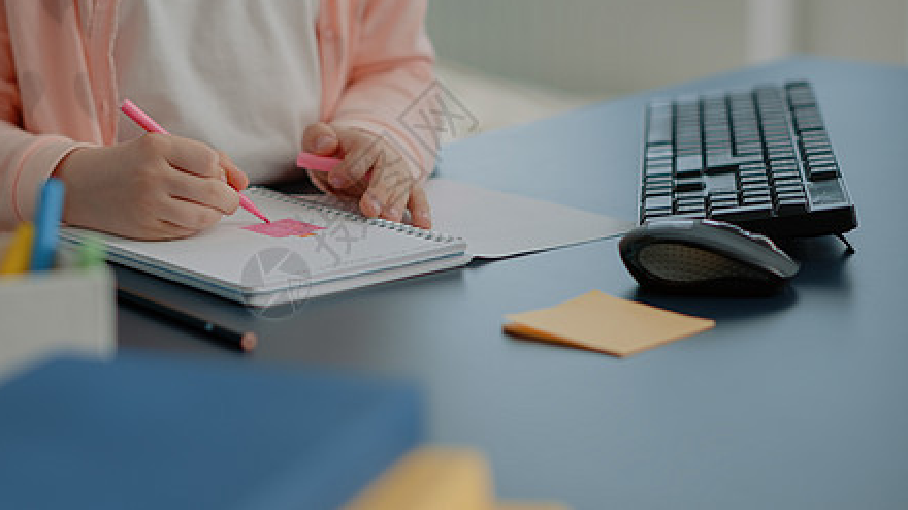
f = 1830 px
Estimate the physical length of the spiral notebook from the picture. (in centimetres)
21.8
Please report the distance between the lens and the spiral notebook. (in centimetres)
101.3
